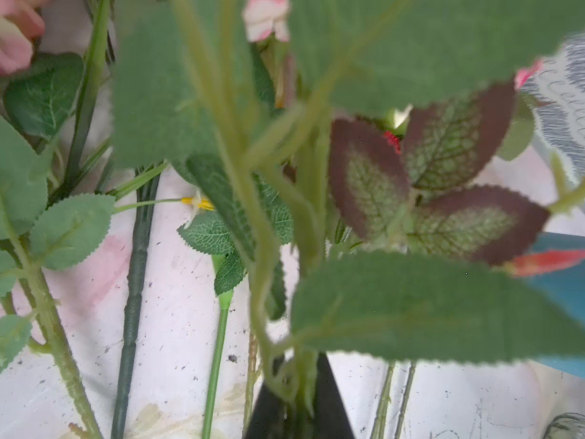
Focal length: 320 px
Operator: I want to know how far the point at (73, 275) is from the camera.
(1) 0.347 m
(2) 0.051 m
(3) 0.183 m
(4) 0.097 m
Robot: 3
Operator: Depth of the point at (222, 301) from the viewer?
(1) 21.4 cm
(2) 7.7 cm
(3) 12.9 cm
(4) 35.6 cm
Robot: 1
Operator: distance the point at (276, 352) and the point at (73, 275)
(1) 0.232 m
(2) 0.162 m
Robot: 2
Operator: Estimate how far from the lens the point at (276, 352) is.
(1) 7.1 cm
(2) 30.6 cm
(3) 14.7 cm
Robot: 1
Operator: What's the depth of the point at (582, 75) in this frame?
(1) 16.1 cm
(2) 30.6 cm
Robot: 2
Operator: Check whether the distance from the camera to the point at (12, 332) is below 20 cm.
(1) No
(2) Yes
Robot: 2
